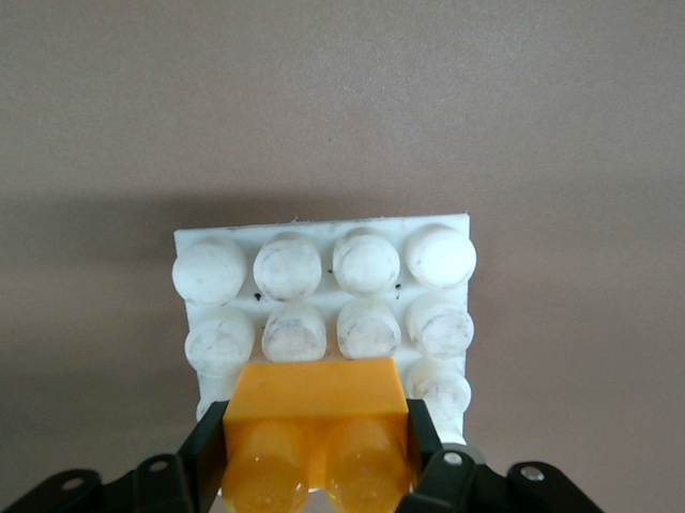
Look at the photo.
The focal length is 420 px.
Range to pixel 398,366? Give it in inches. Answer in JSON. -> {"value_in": 7.4}
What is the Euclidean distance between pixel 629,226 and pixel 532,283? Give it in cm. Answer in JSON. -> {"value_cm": 5.2}
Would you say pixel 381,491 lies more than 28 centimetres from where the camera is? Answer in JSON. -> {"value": false}
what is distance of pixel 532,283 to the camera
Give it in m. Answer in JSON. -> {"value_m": 0.197}
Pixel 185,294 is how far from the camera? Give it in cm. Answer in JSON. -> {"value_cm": 16.5}
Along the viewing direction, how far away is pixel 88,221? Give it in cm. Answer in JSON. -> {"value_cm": 17.6}
